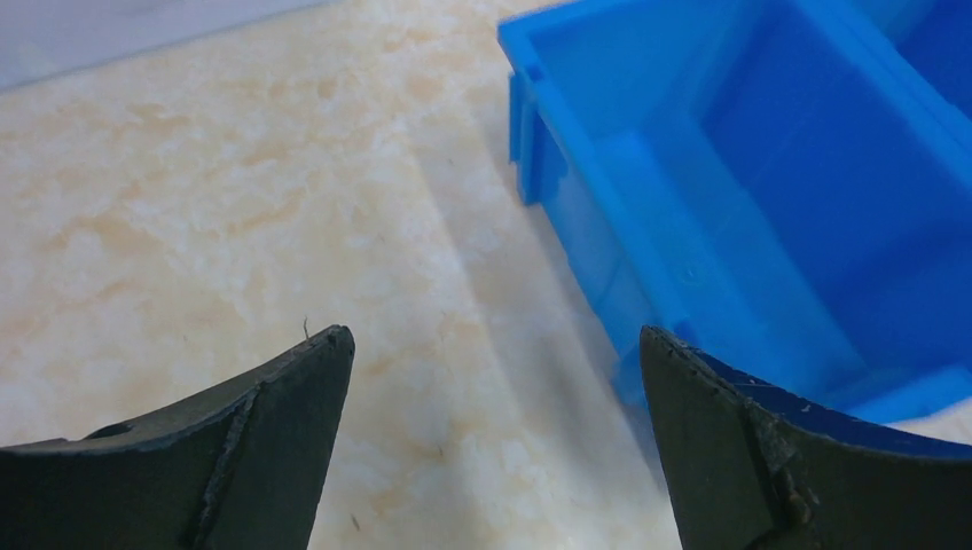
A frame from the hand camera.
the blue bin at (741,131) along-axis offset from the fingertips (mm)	186
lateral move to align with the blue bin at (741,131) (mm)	154 to the right
